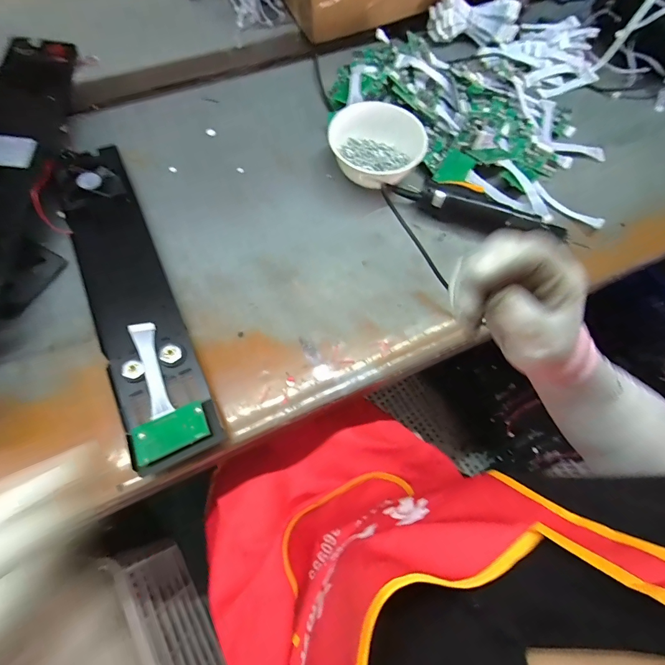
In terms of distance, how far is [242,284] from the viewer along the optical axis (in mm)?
492

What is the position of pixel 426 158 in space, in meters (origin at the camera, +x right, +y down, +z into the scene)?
(0.151, -0.278, 0.571)

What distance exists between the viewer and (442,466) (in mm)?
523

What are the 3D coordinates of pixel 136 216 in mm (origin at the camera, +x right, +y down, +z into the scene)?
(-282, -166, 512)

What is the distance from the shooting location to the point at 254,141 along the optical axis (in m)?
0.60

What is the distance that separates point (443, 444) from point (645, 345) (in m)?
0.67

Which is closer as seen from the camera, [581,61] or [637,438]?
[637,438]

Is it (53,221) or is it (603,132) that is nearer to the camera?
(53,221)

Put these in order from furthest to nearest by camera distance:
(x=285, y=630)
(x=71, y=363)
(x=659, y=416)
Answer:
(x=71, y=363)
(x=285, y=630)
(x=659, y=416)

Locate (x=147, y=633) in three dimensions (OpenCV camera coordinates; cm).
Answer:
(-37.5, 60.9, 72.3)

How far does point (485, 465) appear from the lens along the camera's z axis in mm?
1140

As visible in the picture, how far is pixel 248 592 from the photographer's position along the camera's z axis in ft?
1.36

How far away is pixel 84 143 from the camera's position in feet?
1.86

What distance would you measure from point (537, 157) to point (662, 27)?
1.336ft

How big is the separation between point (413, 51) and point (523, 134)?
0.778ft

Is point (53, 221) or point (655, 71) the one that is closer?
point (53, 221)

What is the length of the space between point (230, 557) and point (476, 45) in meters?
1.00

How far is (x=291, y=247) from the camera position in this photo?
0.52m

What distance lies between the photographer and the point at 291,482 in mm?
510

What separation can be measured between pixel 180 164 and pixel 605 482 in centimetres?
67.1

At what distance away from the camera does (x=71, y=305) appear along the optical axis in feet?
1.54

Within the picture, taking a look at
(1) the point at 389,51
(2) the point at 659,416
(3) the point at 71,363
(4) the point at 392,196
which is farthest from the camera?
(1) the point at 389,51

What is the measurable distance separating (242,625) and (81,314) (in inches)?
16.80
